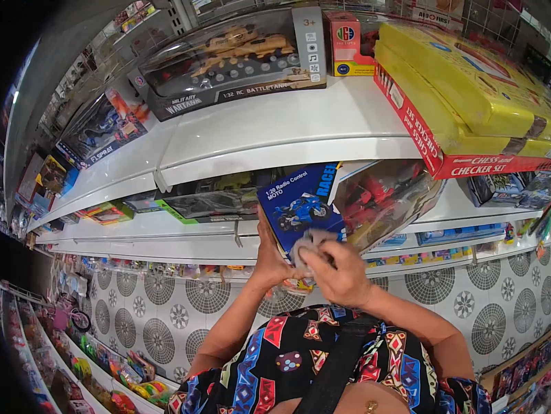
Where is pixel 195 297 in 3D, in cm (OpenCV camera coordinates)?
(-59.5, 63.2, 134.8)

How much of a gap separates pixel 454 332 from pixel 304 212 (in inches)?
13.58

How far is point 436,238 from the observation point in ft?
2.110

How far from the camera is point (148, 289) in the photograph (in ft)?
4.867

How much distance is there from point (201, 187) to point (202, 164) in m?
0.305

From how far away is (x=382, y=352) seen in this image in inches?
7.21

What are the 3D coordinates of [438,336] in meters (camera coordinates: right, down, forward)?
(0.260, 0.213, 0.221)

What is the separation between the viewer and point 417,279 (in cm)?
105.0

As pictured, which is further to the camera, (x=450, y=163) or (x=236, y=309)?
(x=236, y=309)

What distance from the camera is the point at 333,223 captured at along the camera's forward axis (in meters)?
0.300

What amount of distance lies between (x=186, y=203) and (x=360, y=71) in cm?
56.9

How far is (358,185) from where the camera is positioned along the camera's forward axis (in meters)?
0.363

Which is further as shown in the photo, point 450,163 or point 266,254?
point 266,254

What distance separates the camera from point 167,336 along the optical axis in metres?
1.281

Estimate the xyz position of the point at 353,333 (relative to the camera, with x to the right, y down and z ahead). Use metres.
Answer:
(0.100, 0.170, 0.234)

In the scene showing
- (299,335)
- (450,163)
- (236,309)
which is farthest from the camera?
(236,309)

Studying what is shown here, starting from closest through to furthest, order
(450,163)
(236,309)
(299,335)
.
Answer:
(450,163)
(299,335)
(236,309)

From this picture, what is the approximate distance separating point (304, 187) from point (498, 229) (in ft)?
3.238

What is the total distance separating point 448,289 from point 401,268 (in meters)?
0.438

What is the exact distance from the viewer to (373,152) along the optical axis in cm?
23.4

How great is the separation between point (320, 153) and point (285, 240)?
136 millimetres

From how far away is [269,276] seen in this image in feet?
1.188
